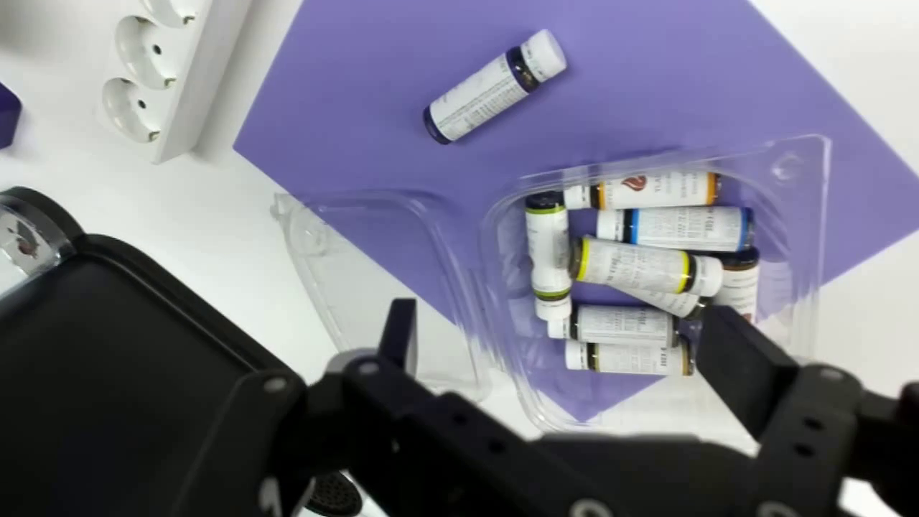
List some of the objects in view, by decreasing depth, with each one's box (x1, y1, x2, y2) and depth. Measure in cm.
- clear plastic lid: [274, 192, 489, 401], 40.7 cm
- clear plastic container: [276, 136, 830, 439], 38.3 cm
- small bottle: [565, 338, 695, 376], 33.2 cm
- purple paper sheet: [235, 0, 919, 308], 32.3 cm
- small bottle: [547, 305, 679, 348], 32.2 cm
- white power strip: [96, 0, 251, 164], 30.8 cm
- small bottle: [617, 287, 712, 320], 30.2 cm
- small bottle: [525, 191, 572, 320], 30.0 cm
- small bottle: [713, 248, 760, 322], 28.9 cm
- small bottle: [570, 236, 723, 297], 28.2 cm
- small bottle: [596, 206, 755, 252], 27.5 cm
- small bottle: [564, 169, 721, 210], 27.0 cm
- small bottle: [423, 29, 566, 144], 26.2 cm

